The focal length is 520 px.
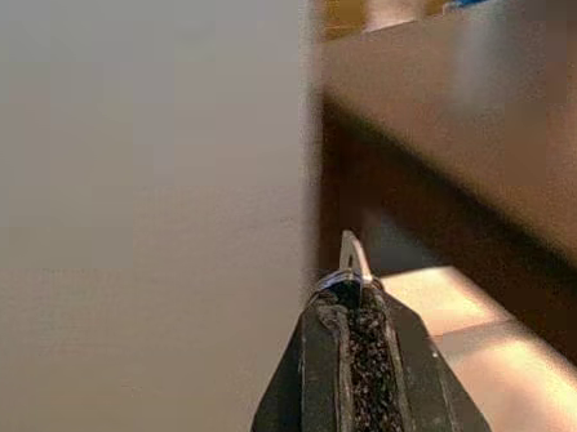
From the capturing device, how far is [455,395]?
76mm

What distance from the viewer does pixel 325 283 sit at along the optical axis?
0.328 feet

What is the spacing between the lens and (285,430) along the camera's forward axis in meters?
0.071

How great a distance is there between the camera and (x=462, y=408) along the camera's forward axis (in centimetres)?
7.4

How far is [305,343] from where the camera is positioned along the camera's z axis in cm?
8.4

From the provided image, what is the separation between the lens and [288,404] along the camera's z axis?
7.5 cm

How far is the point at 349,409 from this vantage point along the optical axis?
0.071 m

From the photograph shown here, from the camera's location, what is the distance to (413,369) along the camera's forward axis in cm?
7.8
